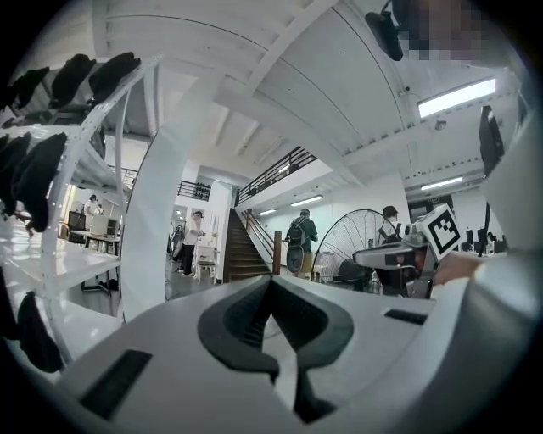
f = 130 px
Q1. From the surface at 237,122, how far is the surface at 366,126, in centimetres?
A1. Roughly 625.4 cm.

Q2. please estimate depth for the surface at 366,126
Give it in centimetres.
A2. Roughly 148.1 cm.

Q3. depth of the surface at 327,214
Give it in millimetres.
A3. Approximately 3934 mm.

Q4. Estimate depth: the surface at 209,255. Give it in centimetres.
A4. Around 283.9 cm.

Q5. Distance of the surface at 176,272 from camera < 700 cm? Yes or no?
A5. Yes.

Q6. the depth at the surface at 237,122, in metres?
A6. It's about 5.704 m away.

